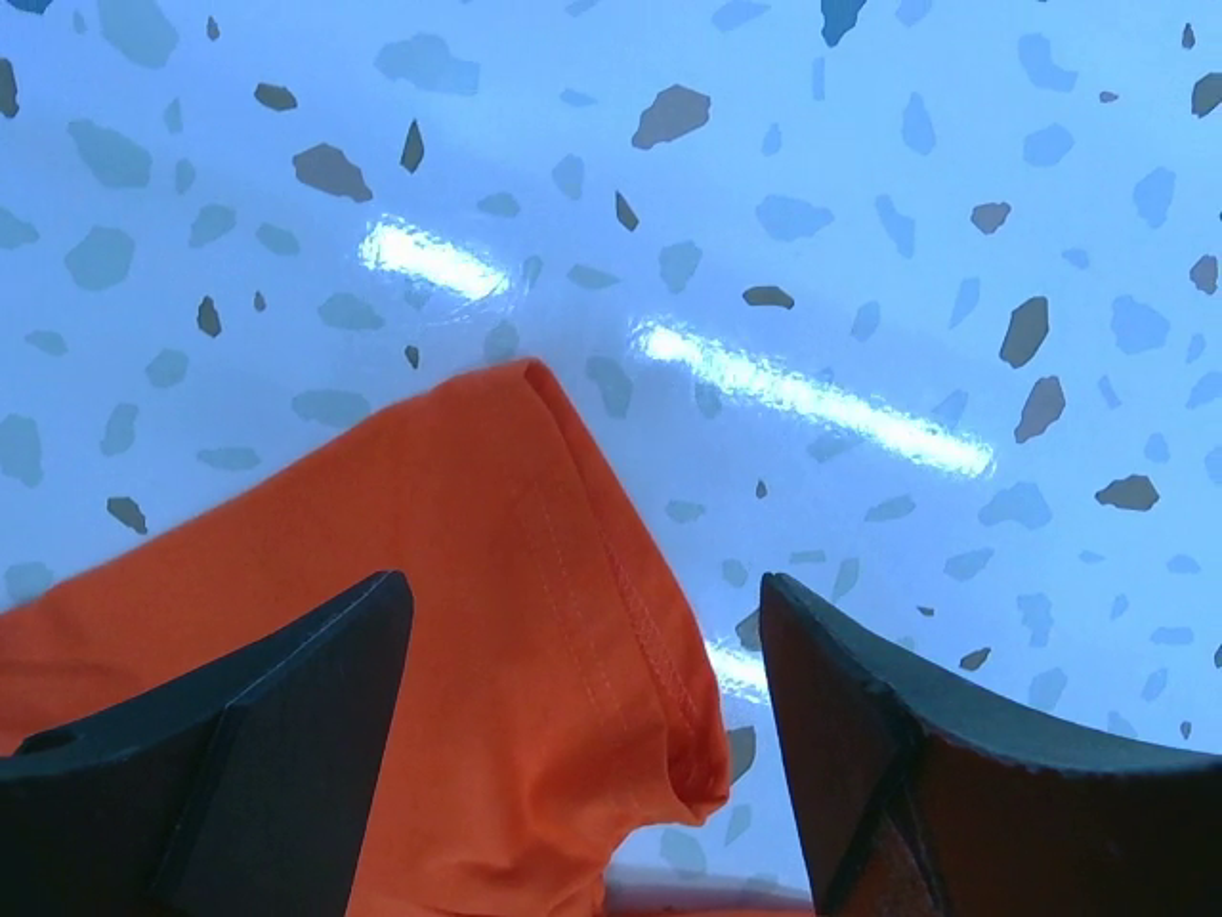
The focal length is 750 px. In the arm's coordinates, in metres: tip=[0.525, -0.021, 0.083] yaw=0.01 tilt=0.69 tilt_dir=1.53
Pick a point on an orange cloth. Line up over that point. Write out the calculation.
Orange cloth: pixel (558, 726)
Spot straight below the gripper: (582, 516)
Gap right in the picture ≈ -0.008 m
Gap up in the picture ≈ -0.065 m
Picture right, in the arm's axes = (cos(yaw), sin(yaw)) = (cos(0.01), sin(0.01)) = (1.000, 0.010)
Picture up, in the arm's axes = (-sin(yaw), cos(yaw)) = (-0.010, 1.000)
Move = gap right × picture right + gap up × picture up = -0.008 × (1.000, 0.010) + (-0.065) × (-0.010, 1.000) = (-0.007, -0.065) m
Target = tip + move = (0.525, -0.021) + (-0.007, -0.065) = (0.518, -0.086) m
Distance to move = √((-0.007)² + (-0.065)²) = 0.065 m
Lined up before the move (within 0.02 m)? 0.065 ≥ 0.02, so no
